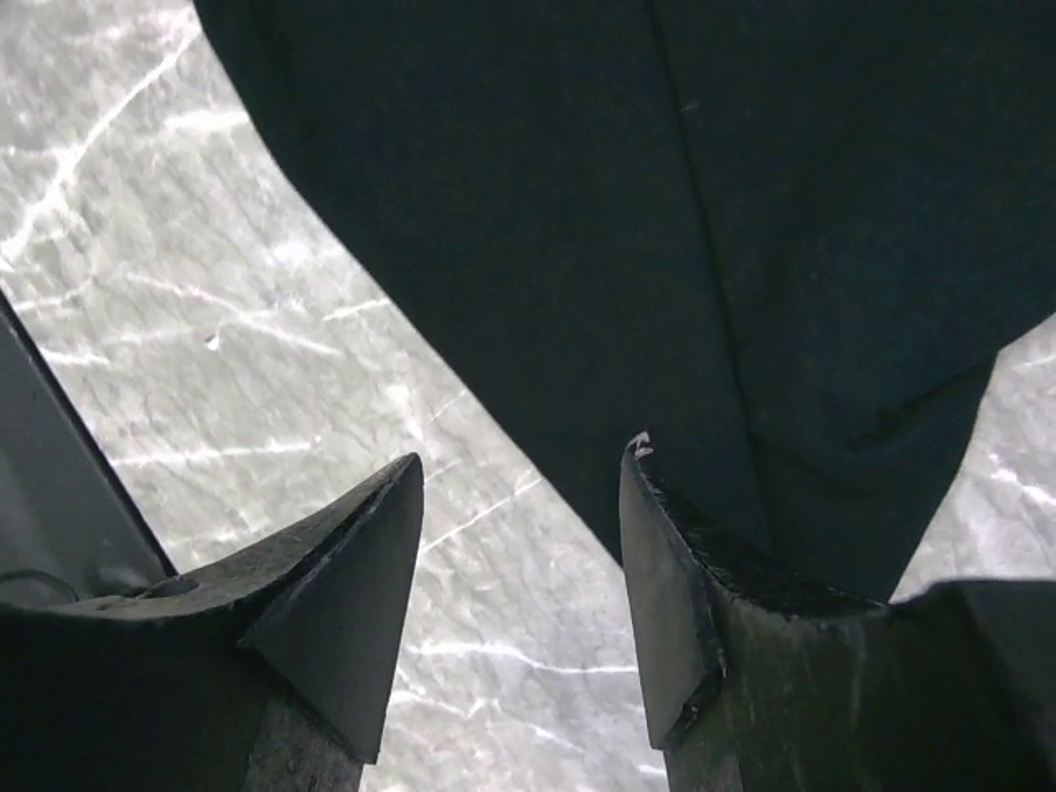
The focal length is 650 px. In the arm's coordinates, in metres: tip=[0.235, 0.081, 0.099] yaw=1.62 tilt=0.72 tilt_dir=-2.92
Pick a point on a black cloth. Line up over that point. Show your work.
Black cloth: at (746, 230)
Going straight down, the gripper lands at: (565, 404)
Error right in the picture ≈ 0.061 m
Error up in the picture ≈ 0.060 m
Picture right, in the arm's axes = (cos(yaw), sin(yaw)) = (cos(1.62), sin(1.62)) = (-0.049, 0.999)
Picture up, in the arm's axes = (-sin(yaw), cos(yaw)) = (-0.999, -0.049)
Move = error right × picture right + error up × picture up = 0.061 × (-0.049, 0.999) + 0.060 × (-0.999, -0.049) = (-0.063, 0.058) m
New position = tip + move = (0.235, 0.081) + (-0.063, 0.058) = (0.172, 0.139) m
Distance to move = √((-0.063)² + 0.058²) = 0.086 m
Lined up before moving (within 0.02 m)? 0.086 ≥ 0.02, so no
